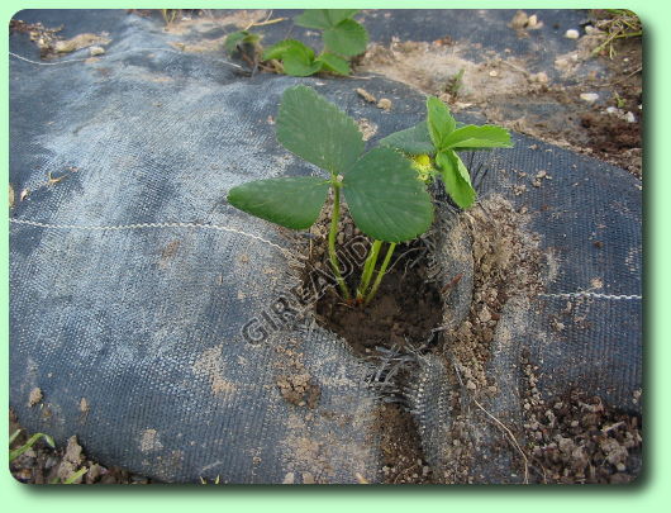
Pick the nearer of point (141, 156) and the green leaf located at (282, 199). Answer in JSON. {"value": "green leaf located at (282, 199)"}
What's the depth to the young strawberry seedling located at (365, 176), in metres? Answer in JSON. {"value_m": 0.449}
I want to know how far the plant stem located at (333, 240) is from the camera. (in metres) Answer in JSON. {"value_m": 0.489}
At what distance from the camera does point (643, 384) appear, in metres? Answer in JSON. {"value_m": 0.495}
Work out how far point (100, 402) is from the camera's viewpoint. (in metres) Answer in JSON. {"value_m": 0.496}
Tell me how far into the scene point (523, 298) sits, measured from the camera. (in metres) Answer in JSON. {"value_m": 0.536}
